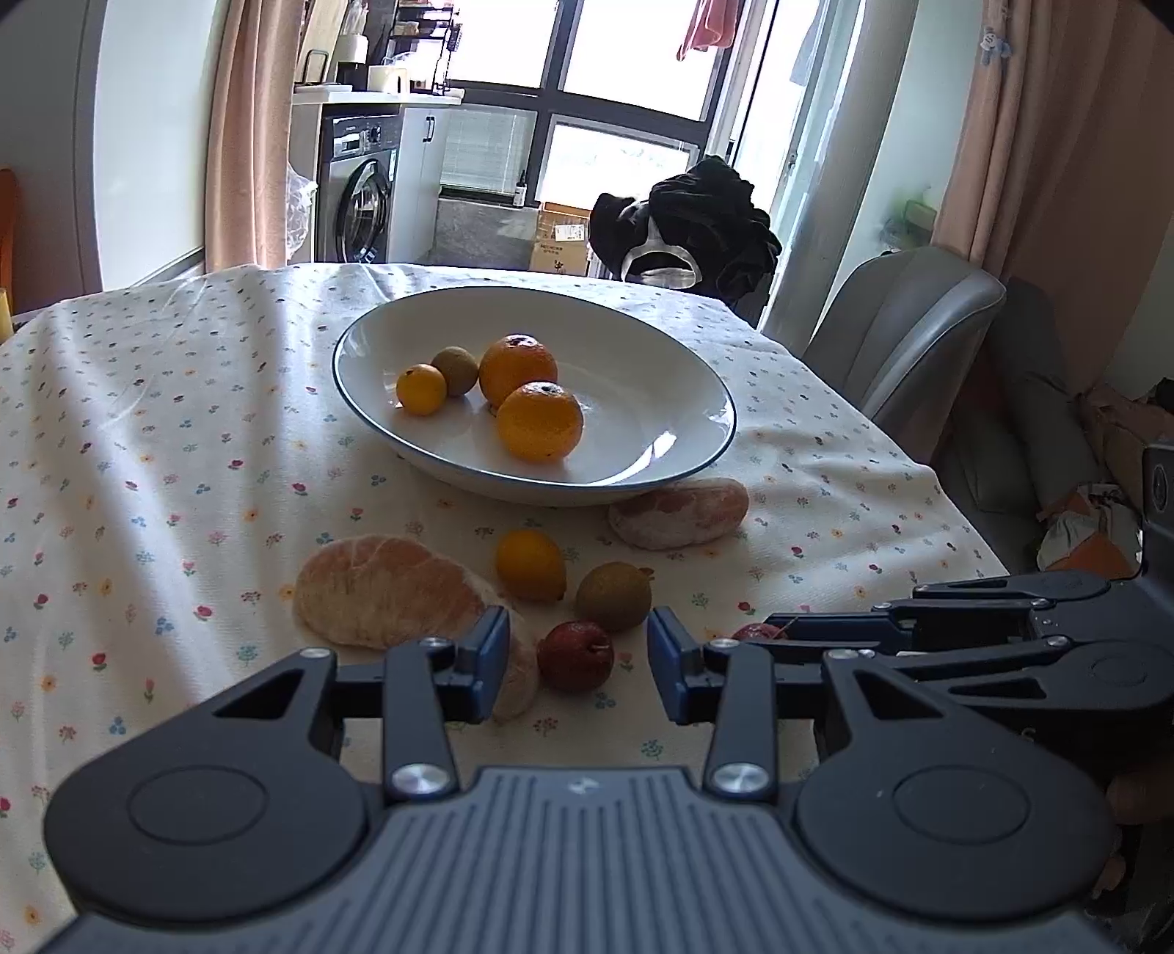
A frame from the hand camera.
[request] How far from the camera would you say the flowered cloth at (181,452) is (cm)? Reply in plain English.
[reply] The camera sees the flowered cloth at (181,452) at a depth of 21.5 cm.
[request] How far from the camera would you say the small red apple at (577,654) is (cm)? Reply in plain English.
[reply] The camera sees the small red apple at (577,654) at a depth of 16.7 cm.
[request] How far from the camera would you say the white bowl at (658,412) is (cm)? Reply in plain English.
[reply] The camera sees the white bowl at (658,412) at a depth of 30.7 cm.
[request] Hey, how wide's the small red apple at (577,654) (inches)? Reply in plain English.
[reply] Width-wise, the small red apple at (577,654) comes in at 1.0 in.
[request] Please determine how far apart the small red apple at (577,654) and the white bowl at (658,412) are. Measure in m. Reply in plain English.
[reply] Measured point to point, the small red apple at (577,654) and the white bowl at (658,412) are 0.176 m apart.
